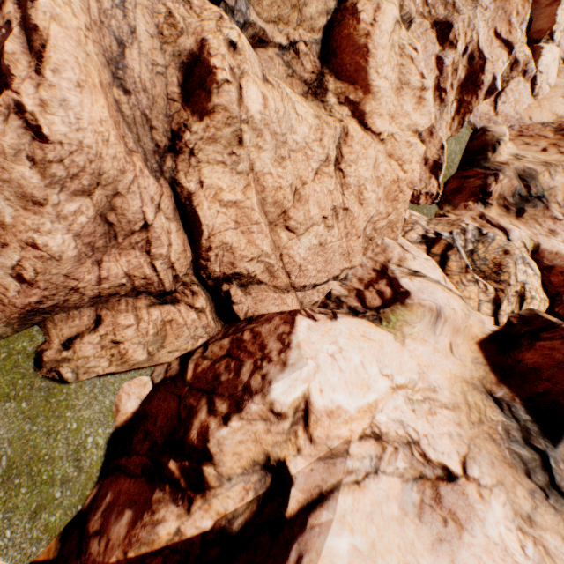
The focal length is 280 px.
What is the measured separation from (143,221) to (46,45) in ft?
8.12

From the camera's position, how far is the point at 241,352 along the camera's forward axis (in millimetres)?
5176

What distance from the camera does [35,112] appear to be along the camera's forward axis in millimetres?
3580

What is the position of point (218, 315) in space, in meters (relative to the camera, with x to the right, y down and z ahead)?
(-1.48, 0.80, 6.64)

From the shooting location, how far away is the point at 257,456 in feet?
13.6

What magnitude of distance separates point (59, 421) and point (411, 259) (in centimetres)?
835

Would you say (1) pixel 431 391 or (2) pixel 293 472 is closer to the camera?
(2) pixel 293 472

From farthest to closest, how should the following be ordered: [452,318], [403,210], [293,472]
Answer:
[403,210] > [452,318] > [293,472]

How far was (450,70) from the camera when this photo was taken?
29.9 feet

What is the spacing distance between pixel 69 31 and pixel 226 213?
3.28 metres

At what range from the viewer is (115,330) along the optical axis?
5.31m

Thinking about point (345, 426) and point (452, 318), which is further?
point (452, 318)

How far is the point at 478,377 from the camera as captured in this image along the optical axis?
670 cm

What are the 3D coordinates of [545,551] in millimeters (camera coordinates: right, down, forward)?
(4052, 4147, 4344)

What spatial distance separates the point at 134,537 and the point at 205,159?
6.16m

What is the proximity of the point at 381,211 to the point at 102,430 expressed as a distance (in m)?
7.70

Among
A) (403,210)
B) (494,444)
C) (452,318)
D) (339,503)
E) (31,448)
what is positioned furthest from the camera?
(403,210)

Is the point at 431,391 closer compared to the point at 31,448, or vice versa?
the point at 31,448

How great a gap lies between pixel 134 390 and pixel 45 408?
1.38 metres

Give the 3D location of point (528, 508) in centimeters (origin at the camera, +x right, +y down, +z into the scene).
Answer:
(412, 379, 472)

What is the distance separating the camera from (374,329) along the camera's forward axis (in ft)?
20.0

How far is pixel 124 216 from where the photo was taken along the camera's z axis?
16.1 ft

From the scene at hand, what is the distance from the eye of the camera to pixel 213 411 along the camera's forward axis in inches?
170
